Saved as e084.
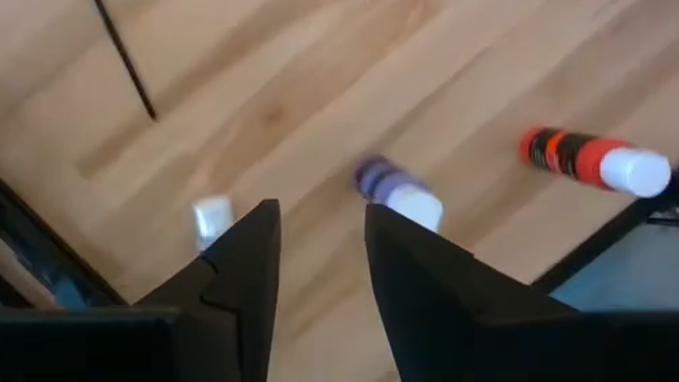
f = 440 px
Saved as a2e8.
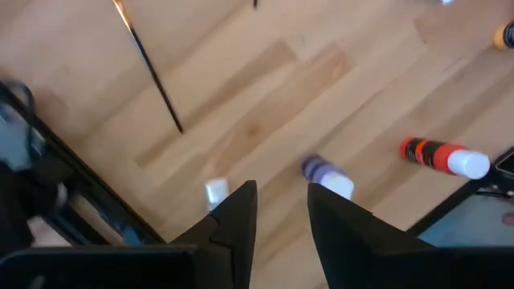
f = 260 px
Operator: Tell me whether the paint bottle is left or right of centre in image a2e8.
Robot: Right
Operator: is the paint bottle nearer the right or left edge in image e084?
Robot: Right
